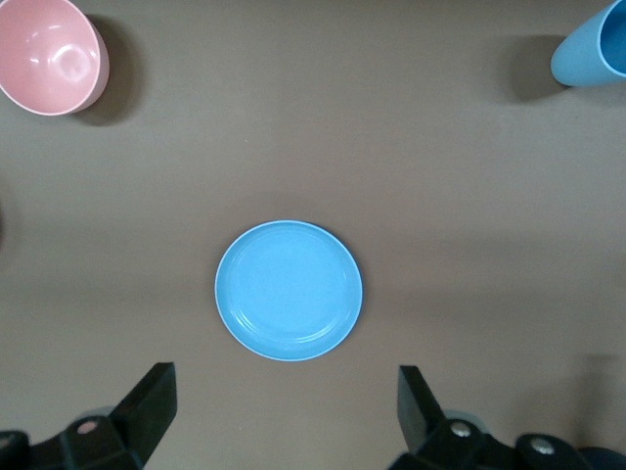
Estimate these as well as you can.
From what you can see, is the blue plate at (288, 281) narrow enough to fit between fingers opened to 80 mm? No.
In the image, going from the blue plate at (288, 281) to the pink bowl at (53, 51), is the direction up or down? Up.
Which horizontal direction does the blue cup take toward the pink bowl at (53, 51) in this image, right or left? Left.
From the camera's view, to reach the blue cup, which way must the blue plate at (288, 281) travel horizontally? Right.
When the blue cup is moved to the blue plate at (288, 281), is the motion up or down in the image? Down.
